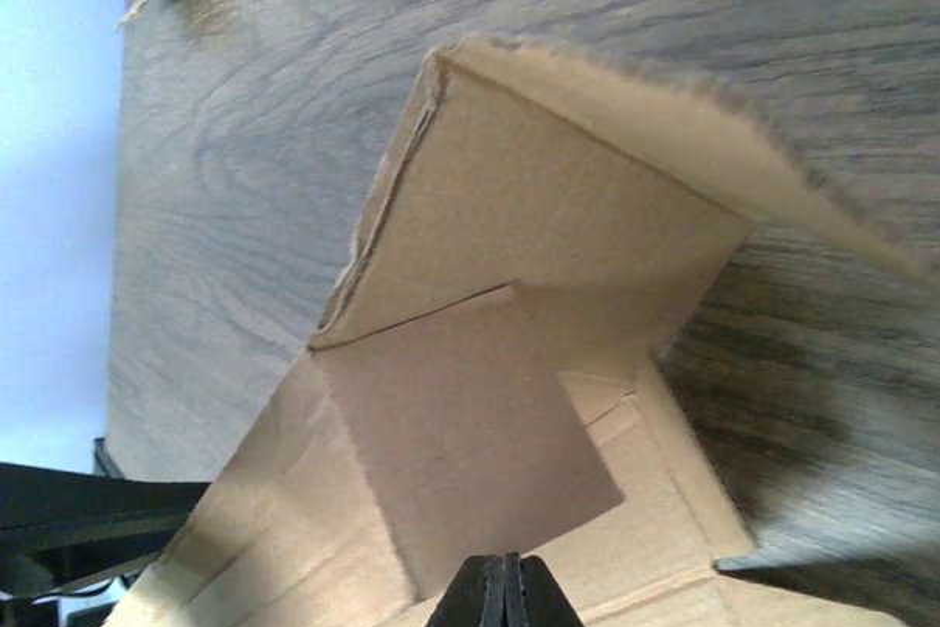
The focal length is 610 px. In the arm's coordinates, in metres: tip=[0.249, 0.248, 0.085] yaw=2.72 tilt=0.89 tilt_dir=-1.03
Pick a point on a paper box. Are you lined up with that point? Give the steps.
Paper box: at (473, 404)
Spot straight below the gripper: (718, 519)
Gap right in the picture ≈ -0.012 m
Gap up in the picture ≈ 0.030 m
Picture right, in the arm's axes = (cos(yaw), sin(yaw)) = (cos(2.72), sin(2.72)) = (-0.912, 0.409)
Picture up, in the arm's axes = (-sin(yaw), cos(yaw)) = (-0.409, -0.912)
Move = gap right × picture right + gap up × picture up = -0.012 × (-0.912, 0.409) + 0.030 × (-0.409, -0.912) = (-0.001, -0.032) m
Target = tip + move = (0.249, 0.248) + (-0.001, -0.032) = (0.248, 0.216) m
Distance to move = √((-0.001)² + (-0.032)²) = 0.032 m
Lined up (within 0.02 m)? 0.032 ≥ 0.02, so no
